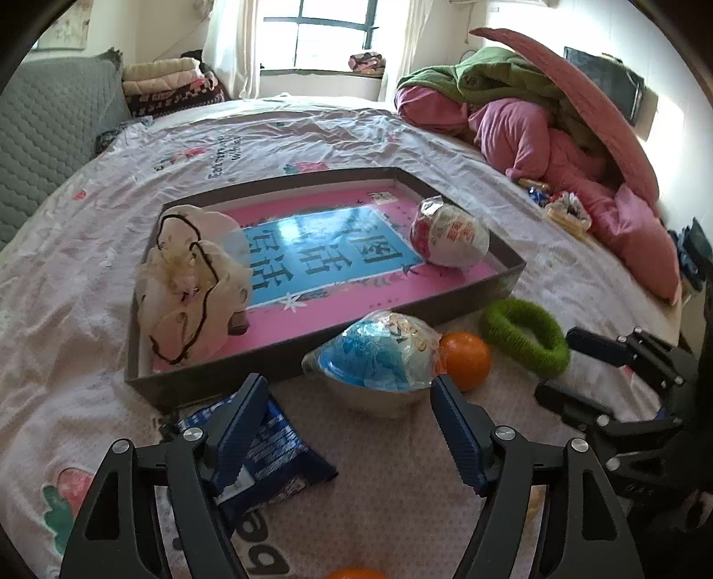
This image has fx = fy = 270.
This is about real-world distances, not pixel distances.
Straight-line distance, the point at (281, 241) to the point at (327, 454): nineteen centimetres.
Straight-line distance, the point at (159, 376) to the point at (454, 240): twenty-two centimetres.
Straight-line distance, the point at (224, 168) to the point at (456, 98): eighty centimetres.
